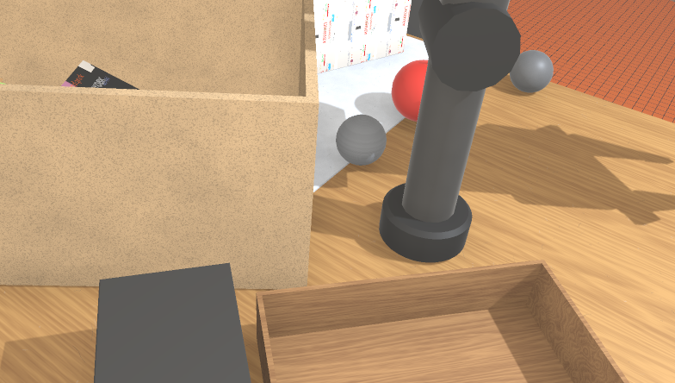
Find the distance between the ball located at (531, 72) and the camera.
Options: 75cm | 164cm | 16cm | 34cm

75cm

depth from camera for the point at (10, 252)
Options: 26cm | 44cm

44cm

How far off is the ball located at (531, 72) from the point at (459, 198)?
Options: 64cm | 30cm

30cm

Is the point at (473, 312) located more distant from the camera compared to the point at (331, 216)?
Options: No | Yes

No

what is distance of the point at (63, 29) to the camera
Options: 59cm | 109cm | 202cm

59cm

